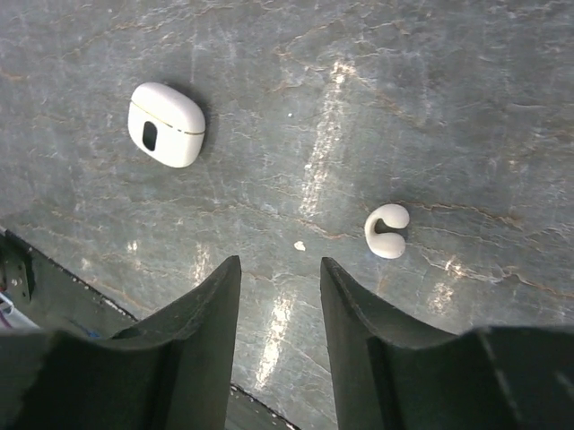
Taking the spot at [407, 194] as the reference, how far behind it is the spot at [96, 31] in depth?
(a) 65 millimetres
(b) 120 millimetres
(c) 36 millimetres
(d) 19 millimetres
a

Taking the spot at [555, 102] as the reference, how far behind it is the spot at [390, 150] in depth?
(a) 61 millimetres
(b) 36 millimetres
b

Taking the spot at [475, 314] as the reference, how far behind it is the spot at [300, 387] in depth?
(a) 165 millimetres
(b) 355 millimetres
(c) 76 millimetres
(d) 764 millimetres
c

The spot at [555, 102] to the spot at [300, 387], how far?
(a) 348 millimetres
(b) 228 millimetres
b

What's the distance from my viewpoint to the spot at [18, 33]?
(a) 129 millimetres
(b) 282 millimetres
b

For the log: distance between the spot at [407, 194] and the spot at [18, 33]?
(a) 328 millimetres
(b) 652 millimetres
(c) 165 millimetres
a

